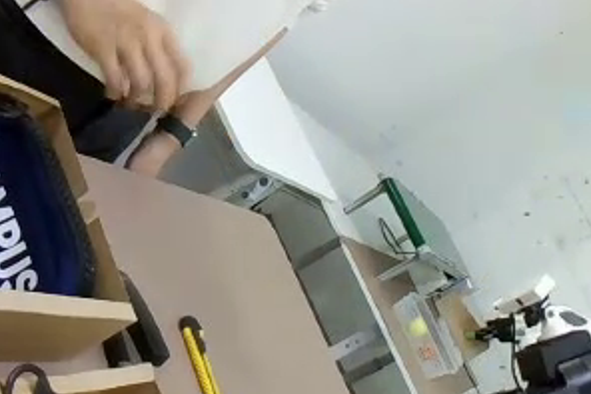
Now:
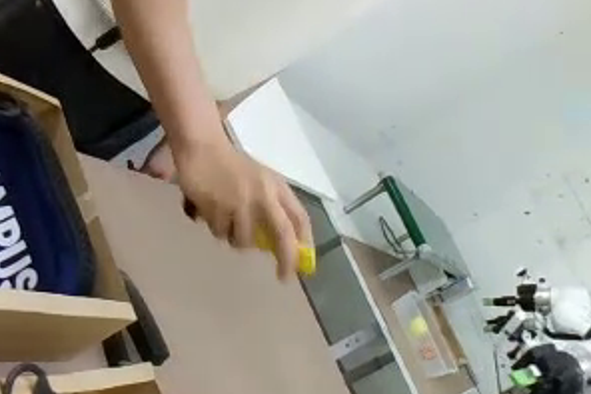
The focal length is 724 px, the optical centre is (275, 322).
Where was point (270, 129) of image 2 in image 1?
[268, 129]
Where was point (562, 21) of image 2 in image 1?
[561, 22]
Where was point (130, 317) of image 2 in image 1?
[130, 317]
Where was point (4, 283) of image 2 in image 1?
[5, 283]
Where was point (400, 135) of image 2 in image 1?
[399, 136]
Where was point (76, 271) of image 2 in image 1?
[77, 271]
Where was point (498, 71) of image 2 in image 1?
[497, 72]
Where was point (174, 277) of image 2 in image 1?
[174, 277]
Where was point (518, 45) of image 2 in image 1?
[517, 46]
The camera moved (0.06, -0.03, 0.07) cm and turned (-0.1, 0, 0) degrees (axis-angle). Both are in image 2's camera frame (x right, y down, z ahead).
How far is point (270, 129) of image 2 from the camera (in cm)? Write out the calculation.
In image 1: (268, 129)
Lens distortion: small
With the camera's turn undone = (268, 129) rotated by (0.1, 0, 0) degrees = (268, 128)
Shift in x = 268 − 270 = -2 px, too small to triangulate
Depth ≈ 191.2 cm
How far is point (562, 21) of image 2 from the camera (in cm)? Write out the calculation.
In image 1: (561, 22)
Lens distortion: too large to triangulate
Depth ≈ 319.3 cm
